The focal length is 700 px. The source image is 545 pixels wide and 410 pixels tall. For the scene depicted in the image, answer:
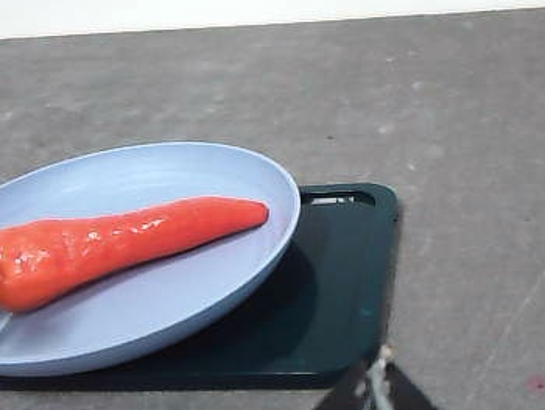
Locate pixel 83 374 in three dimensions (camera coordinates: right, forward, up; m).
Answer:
(-0.081, 0.318, -0.074)

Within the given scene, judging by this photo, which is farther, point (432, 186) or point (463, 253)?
point (432, 186)

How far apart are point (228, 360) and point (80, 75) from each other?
0.462m

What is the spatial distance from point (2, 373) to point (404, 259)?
189 millimetres

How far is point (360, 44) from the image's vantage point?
0.666m

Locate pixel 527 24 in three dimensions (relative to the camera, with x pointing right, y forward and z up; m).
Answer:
(0.239, 0.648, 0.171)

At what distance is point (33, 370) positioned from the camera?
29.8 cm

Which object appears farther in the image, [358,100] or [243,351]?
[358,100]

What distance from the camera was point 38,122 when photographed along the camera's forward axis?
0.608 m

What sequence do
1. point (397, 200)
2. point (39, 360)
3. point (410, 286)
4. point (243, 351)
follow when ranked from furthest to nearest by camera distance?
point (397, 200)
point (410, 286)
point (243, 351)
point (39, 360)

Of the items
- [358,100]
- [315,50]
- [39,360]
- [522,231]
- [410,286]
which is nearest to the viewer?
[39,360]

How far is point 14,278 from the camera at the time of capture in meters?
0.333

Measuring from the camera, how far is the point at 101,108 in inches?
24.26

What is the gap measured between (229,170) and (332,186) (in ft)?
0.202

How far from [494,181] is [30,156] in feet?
1.107

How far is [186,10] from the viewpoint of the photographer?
781 mm

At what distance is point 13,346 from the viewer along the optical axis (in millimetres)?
340

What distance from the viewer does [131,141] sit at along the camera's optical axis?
54.8 cm

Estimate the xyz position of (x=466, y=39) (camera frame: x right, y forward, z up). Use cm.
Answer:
(17.7, 63.7, 15.2)

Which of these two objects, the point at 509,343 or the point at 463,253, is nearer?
the point at 509,343

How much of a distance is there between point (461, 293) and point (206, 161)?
180mm

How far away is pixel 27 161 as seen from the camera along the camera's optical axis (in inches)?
21.40

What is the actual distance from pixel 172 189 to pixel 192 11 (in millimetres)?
401
